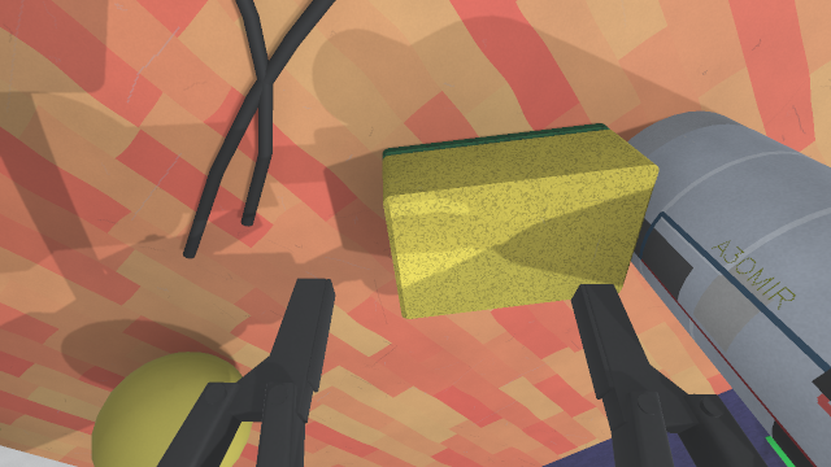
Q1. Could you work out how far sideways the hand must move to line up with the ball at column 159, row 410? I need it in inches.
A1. Maybe 5 inches left.

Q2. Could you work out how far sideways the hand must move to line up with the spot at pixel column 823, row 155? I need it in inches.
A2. Maybe 7 inches right.

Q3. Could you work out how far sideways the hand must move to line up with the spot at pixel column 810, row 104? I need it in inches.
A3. Maybe 6 inches right.

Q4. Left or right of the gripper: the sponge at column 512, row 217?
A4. Right, that's it.

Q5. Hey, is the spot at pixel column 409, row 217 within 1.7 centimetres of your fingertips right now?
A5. no

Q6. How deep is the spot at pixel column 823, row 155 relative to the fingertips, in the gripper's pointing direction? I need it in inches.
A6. 3 inches more.

